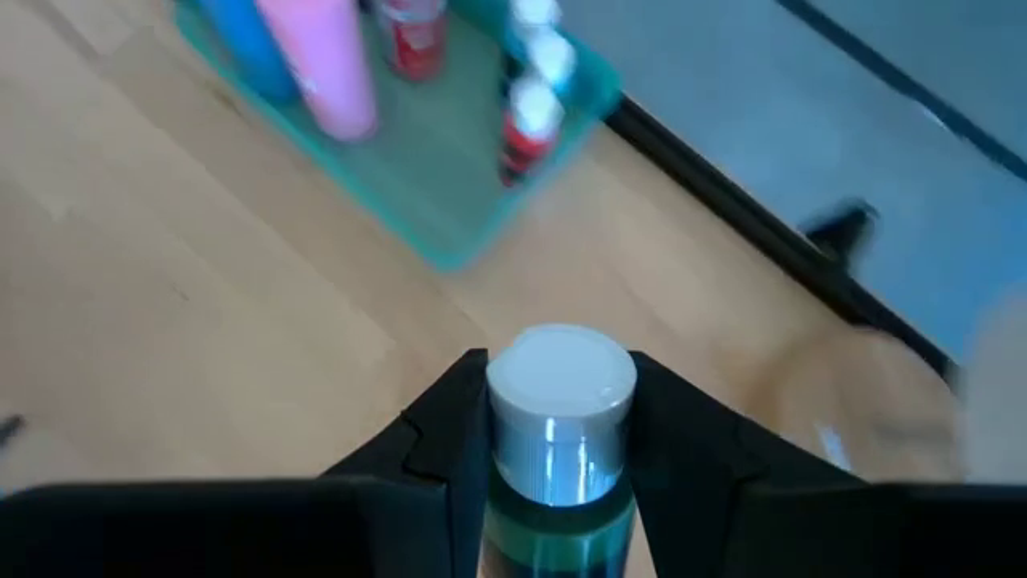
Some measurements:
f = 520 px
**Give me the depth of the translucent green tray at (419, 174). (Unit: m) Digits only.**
0.399

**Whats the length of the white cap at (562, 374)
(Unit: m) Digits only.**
0.033

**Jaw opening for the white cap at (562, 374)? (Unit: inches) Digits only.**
0.9

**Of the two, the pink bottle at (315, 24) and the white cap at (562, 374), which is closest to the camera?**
white cap

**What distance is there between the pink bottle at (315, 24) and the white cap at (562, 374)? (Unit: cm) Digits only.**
26.8

